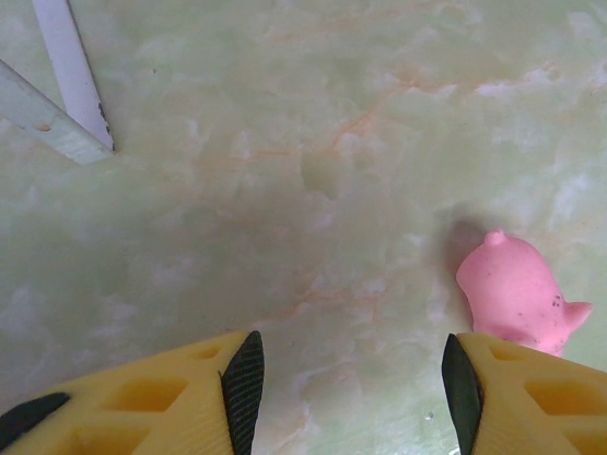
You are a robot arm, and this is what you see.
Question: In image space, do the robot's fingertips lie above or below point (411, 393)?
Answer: In the picture, the robot's fingertips are above point (411, 393).

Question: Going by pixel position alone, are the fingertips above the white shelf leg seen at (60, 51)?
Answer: No.

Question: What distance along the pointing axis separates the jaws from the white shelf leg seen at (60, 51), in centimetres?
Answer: About 9.7 centimetres.

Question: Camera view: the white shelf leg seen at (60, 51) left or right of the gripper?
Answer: Left, judging by the image.

